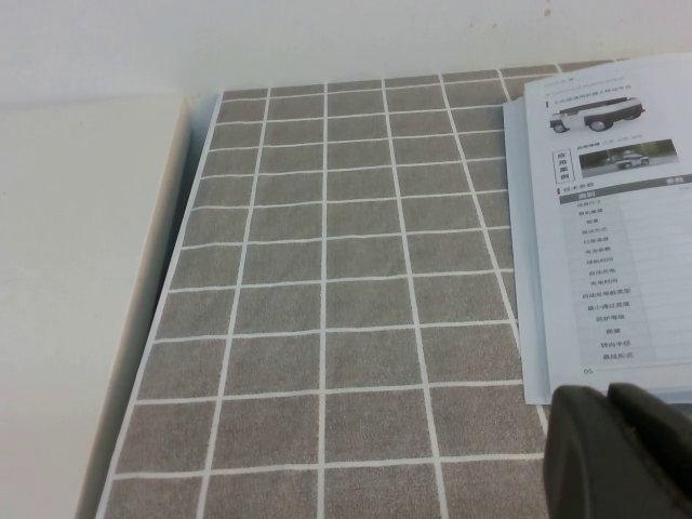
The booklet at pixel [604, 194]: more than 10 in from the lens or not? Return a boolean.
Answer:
True
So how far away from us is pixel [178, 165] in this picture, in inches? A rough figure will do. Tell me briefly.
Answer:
The estimated depth of pixel [178, 165] from the camera is 20 in.
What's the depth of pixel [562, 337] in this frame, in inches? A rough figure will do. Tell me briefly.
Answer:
The estimated depth of pixel [562, 337] from the camera is 13 in.
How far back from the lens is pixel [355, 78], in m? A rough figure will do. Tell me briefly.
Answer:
In camera coordinates, pixel [355, 78] has a depth of 0.59 m.
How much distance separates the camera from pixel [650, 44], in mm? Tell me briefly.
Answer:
Pixel [650, 44] lies at roughly 578 mm from the camera.
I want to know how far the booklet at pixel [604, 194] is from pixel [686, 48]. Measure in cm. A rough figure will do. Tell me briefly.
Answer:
The booklet at pixel [604, 194] and pixel [686, 48] sit about 29 cm from each other.
